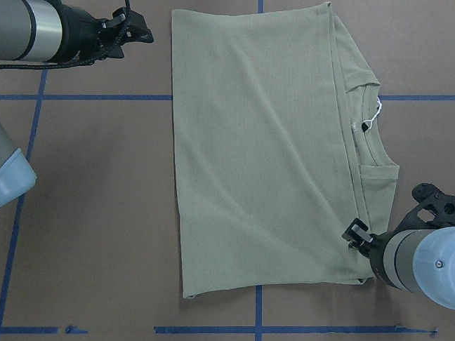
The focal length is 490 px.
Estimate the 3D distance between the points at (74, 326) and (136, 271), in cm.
12.1
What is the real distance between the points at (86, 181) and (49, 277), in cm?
16.4
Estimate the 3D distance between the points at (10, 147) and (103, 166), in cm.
28.3
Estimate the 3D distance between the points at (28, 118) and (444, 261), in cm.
75.4
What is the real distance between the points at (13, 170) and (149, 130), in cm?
32.3
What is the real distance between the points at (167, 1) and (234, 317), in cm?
61.5
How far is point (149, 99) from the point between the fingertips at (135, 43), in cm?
14.5
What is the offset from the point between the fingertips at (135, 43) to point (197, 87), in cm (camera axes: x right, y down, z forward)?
7.9, 5.1, 12.2
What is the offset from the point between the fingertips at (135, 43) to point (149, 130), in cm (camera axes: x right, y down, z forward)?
-0.3, 13.1, 10.5
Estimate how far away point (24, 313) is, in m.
0.761
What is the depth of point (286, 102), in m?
0.890
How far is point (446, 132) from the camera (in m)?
0.884
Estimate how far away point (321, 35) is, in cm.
93.4
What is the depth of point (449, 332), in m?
0.758
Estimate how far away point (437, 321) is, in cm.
76.5
